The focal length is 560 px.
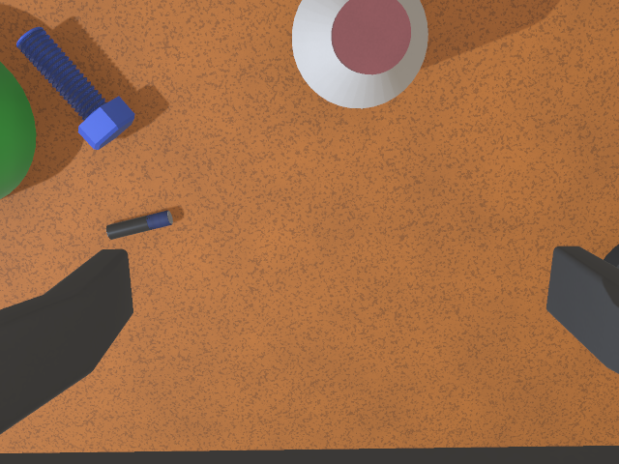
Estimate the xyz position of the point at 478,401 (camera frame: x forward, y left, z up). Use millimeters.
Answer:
(435, -131, -132)

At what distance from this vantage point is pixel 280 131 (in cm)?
37.3

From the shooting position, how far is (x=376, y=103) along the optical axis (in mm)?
264

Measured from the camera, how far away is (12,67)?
35.9cm

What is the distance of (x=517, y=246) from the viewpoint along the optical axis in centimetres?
39.8

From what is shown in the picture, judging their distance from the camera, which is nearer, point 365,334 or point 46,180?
point 46,180

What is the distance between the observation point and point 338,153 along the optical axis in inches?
14.86

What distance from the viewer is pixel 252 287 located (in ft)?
1.329

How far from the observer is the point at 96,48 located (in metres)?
0.356

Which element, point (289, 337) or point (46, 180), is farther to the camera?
point (289, 337)

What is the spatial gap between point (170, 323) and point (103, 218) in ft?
0.295

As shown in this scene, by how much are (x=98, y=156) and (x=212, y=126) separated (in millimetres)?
80

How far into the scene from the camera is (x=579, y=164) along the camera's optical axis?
0.382 m

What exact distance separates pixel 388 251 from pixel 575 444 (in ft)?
0.744

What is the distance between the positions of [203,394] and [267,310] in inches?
3.41

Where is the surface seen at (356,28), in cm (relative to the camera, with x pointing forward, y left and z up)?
(21.3, -1.8, 7.7)

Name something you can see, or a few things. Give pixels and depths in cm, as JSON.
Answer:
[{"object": "bottle", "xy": [360, 48], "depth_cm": 21.5}, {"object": "bolt", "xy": [76, 90], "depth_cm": 34.0}, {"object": "battery", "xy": [139, 224], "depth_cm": 37.9}]

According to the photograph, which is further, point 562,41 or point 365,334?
point 365,334
